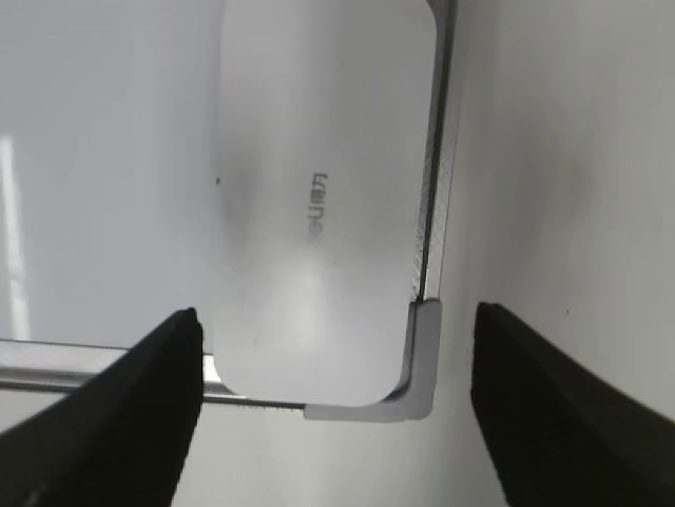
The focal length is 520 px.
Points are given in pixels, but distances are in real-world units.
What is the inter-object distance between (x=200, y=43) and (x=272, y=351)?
106 mm

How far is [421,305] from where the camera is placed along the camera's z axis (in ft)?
0.610

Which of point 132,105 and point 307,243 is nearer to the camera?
point 307,243

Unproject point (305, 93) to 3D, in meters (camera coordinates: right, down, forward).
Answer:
(-0.010, -0.042, 0.155)

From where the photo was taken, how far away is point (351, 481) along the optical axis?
0.712 ft

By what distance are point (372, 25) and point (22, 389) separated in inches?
7.10

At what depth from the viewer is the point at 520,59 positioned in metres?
0.181

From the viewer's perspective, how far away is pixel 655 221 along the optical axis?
7.53 inches

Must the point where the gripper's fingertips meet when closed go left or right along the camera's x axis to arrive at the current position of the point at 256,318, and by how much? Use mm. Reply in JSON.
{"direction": "left", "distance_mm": 25}

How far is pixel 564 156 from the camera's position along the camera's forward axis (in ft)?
0.615

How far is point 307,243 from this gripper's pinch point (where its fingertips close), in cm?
4.8

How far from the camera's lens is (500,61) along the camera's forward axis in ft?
0.595

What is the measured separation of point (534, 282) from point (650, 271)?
0.140 ft

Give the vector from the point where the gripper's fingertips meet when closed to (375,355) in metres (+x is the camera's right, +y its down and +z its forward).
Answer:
(0.013, 0.014, 0.047)

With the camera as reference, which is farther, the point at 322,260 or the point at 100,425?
the point at 322,260

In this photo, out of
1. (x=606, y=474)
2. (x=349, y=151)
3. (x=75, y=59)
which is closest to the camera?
(x=606, y=474)

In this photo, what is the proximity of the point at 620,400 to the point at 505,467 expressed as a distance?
0.104 ft

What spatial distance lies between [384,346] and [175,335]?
8.2 centimetres

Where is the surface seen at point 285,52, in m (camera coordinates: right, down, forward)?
(-0.016, -0.054, 0.153)

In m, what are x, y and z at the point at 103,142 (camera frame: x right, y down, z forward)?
(-0.084, -0.033, 0.185)

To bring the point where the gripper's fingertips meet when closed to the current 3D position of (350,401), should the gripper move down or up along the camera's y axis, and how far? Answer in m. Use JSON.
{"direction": "down", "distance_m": 0.030}

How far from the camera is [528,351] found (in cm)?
9.4

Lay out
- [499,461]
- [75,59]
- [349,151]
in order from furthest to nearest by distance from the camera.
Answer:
1. [75,59]
2. [349,151]
3. [499,461]

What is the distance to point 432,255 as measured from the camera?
186 millimetres

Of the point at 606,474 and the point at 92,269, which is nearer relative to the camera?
the point at 606,474

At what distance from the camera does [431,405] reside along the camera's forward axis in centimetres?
19.3

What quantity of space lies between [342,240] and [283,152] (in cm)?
3.3
